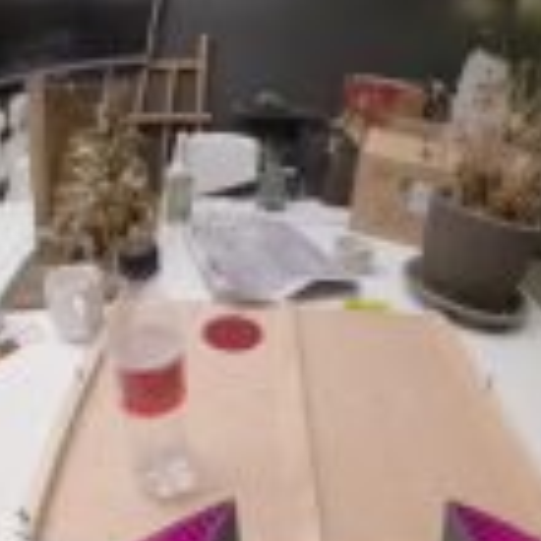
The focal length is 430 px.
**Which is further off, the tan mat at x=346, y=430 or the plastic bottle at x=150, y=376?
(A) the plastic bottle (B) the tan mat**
B

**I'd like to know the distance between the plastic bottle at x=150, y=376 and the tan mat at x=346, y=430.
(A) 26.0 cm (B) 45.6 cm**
A

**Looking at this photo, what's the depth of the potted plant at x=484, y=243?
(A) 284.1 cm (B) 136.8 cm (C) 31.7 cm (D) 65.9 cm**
D

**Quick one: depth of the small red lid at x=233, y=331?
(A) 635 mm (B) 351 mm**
A

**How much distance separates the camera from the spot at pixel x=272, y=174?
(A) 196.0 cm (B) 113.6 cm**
B

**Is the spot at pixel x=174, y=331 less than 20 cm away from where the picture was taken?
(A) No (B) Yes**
A

